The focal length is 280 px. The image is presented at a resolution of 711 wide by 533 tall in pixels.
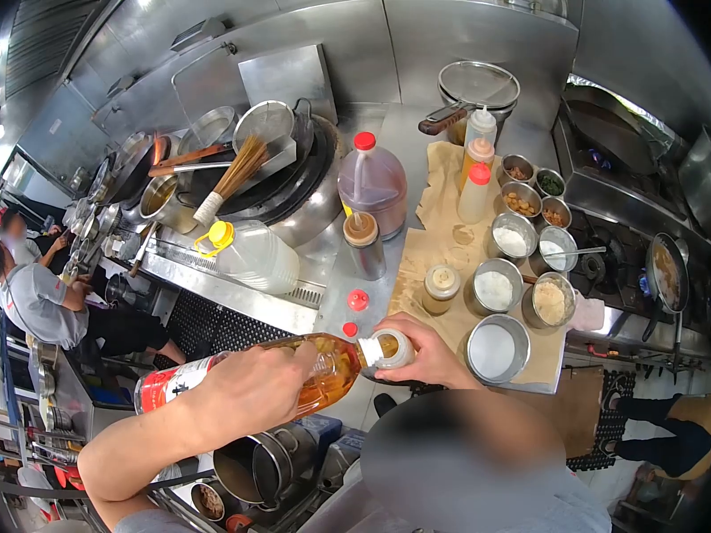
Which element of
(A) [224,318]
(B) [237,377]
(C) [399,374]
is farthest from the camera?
(A) [224,318]

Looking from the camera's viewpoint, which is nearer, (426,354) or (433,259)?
(426,354)

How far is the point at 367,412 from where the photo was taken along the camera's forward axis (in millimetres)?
1258

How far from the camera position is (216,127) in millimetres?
1069

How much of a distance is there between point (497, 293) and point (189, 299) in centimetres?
198.3

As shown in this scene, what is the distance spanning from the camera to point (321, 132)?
0.786 metres

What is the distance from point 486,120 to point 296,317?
68.6 centimetres

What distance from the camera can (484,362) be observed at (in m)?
0.527

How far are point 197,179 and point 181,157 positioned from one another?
0.138m

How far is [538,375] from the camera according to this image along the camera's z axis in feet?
1.664

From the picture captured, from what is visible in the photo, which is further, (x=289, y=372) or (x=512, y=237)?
(x=512, y=237)

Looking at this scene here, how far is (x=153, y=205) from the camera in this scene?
89.2 centimetres

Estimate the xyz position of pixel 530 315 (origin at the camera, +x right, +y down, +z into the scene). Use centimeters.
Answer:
(42.7, 11.9, 56.5)

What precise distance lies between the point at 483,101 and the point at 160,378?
883 mm

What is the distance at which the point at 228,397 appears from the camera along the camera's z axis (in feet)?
0.569

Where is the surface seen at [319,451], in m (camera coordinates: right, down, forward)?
(-0.142, 0.776, 0.957)

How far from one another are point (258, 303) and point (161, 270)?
1.704 ft

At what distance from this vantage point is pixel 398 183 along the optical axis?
544mm

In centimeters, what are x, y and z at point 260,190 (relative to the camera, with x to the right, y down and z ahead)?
(-28.2, -22.8, 76.6)

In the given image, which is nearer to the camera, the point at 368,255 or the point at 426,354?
the point at 426,354

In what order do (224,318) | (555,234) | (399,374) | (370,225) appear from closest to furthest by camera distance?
(399,374) < (370,225) < (555,234) < (224,318)

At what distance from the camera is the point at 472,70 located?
63.5 centimetres

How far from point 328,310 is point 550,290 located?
0.560 m
